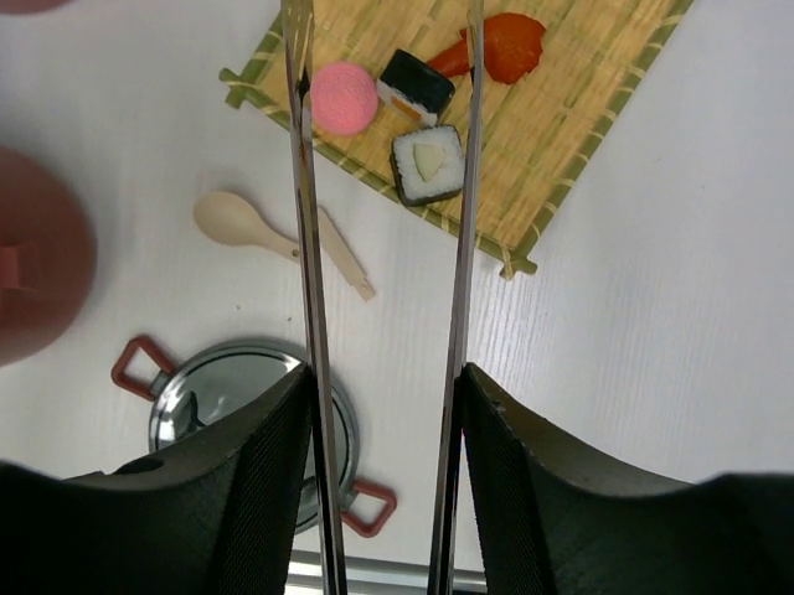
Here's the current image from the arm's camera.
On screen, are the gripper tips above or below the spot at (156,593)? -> In the image, the gripper tips are above the spot at (156,593).
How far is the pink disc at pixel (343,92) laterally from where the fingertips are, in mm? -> For the fingers to line up with the pink disc at pixel (343,92), the hand should shift 29 millimeters left.
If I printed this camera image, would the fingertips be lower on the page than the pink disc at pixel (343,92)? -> Yes.
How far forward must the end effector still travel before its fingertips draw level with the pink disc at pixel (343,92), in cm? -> The remaining forward travel before the fingers are even with the pink disc at pixel (343,92) is 21.1 centimeters.
